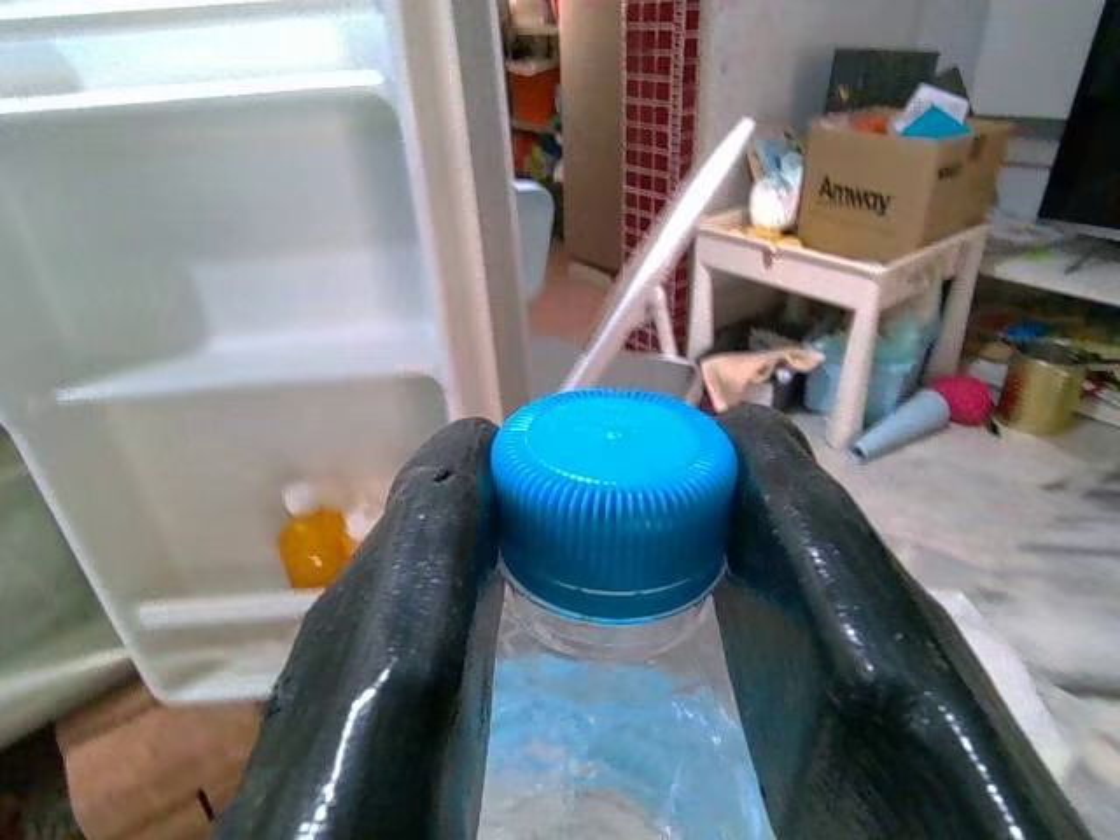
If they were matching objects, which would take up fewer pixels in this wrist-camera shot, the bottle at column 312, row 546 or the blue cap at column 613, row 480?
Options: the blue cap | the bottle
the bottle
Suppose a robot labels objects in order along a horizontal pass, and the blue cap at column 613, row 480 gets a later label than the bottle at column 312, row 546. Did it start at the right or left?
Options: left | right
left
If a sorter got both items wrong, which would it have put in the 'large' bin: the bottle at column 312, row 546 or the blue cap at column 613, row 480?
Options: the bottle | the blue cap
the blue cap
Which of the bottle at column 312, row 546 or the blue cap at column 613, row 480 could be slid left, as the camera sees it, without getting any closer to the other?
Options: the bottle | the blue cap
the bottle
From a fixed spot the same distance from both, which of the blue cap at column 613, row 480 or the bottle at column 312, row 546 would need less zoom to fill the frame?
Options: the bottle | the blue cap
the bottle
